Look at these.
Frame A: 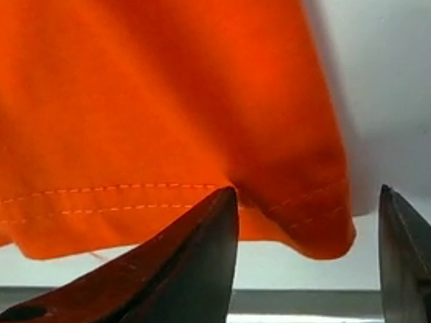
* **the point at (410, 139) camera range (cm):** 14.3
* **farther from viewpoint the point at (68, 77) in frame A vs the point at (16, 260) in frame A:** point at (16, 260) in frame A
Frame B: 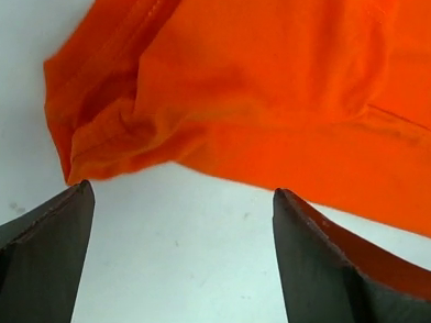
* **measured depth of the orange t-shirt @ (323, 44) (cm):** 28.4
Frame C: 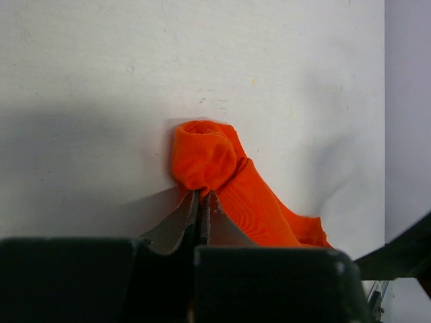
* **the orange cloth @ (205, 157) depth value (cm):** 14.9
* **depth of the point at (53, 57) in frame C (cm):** 10.6
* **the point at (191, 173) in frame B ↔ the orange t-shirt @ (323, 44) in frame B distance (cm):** 12.2
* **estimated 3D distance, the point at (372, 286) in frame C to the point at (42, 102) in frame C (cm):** 64.5
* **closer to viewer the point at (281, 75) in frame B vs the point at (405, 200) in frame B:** point at (281, 75) in frame B
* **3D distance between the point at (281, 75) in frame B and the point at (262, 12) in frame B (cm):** 4.6
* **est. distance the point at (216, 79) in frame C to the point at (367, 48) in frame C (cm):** 41.4
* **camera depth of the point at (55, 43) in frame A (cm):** 15.6
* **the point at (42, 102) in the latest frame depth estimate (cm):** 10.4
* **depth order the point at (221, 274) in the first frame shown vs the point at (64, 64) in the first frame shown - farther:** point at (64, 64) in the first frame shown
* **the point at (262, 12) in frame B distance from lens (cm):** 25.1
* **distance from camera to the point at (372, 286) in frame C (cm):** 53.4
